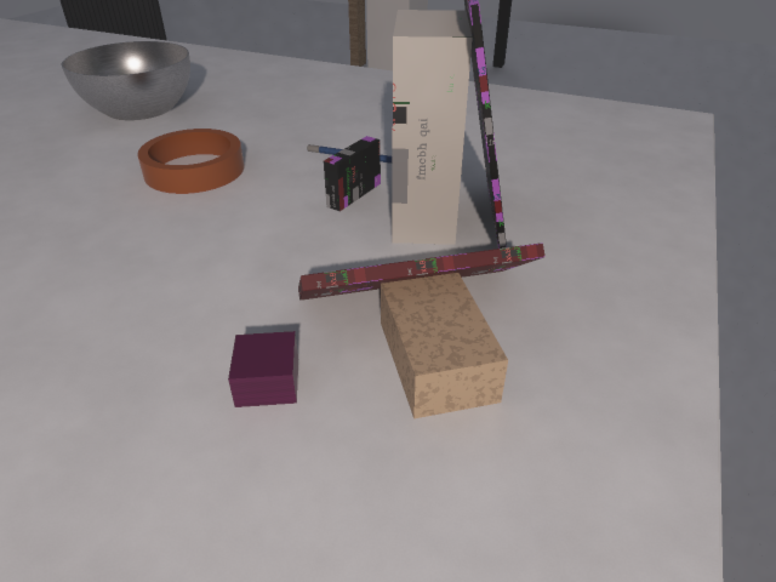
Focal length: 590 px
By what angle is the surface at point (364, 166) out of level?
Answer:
90 degrees
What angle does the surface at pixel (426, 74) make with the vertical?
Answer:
0 degrees
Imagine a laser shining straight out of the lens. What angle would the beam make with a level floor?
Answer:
37 degrees
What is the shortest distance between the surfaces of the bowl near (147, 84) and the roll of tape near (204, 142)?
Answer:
8.9 cm
